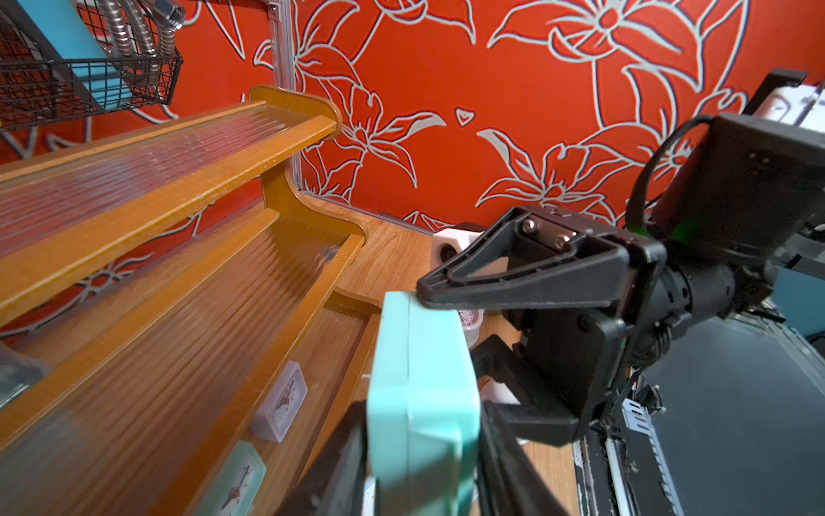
up or down, end-effector frame, gripper line to the clock located at (273, 418), how far
(in cm)
=> Down: 19.1 cm
please estimate depth for the clock located at (273, 418)
(in cm)
=> 29.7 cm
What side-to-side motion aligns the claw with the clock located at (273, 418)? (in cm)
=> Left: 14.8 cm
